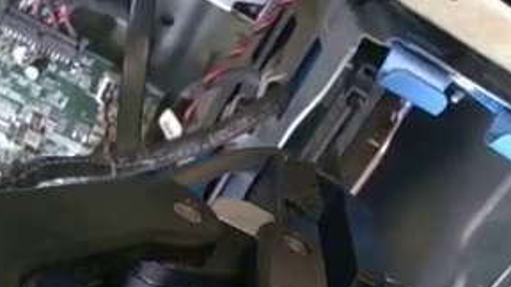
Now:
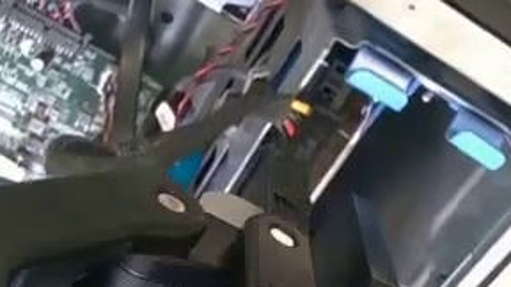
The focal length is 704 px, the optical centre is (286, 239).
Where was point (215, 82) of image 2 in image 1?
[221, 88]
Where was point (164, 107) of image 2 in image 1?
[167, 115]
